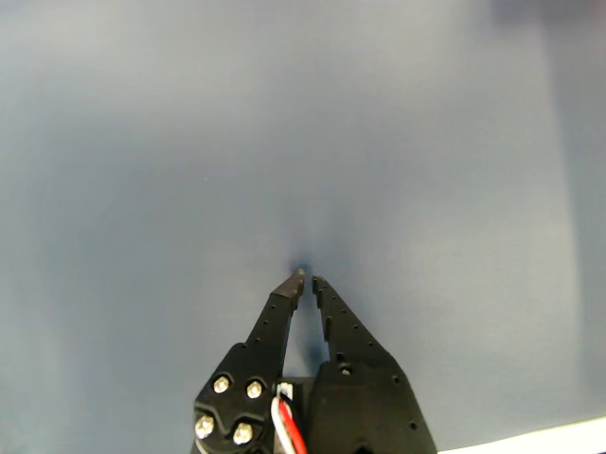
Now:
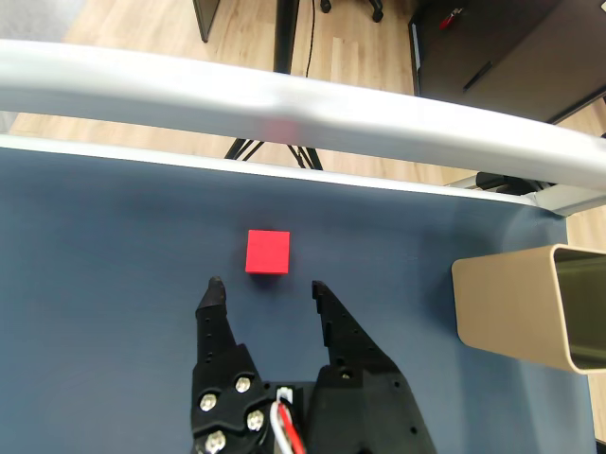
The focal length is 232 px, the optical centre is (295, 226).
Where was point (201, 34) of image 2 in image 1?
out of view
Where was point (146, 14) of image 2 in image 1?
out of view
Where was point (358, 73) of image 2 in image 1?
out of view
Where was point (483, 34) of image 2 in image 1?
out of view
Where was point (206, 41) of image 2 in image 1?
out of view
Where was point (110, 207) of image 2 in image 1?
out of view
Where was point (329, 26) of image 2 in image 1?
out of view
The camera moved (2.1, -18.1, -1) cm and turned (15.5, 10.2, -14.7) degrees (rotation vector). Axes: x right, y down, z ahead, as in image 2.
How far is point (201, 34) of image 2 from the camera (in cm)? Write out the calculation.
Match in image 1: out of view, so can't triangulate
Estimated depth ≈ 123.2 cm
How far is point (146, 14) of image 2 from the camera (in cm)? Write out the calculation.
Match in image 1: out of view, so can't triangulate
Estimated depth ≈ 124.4 cm
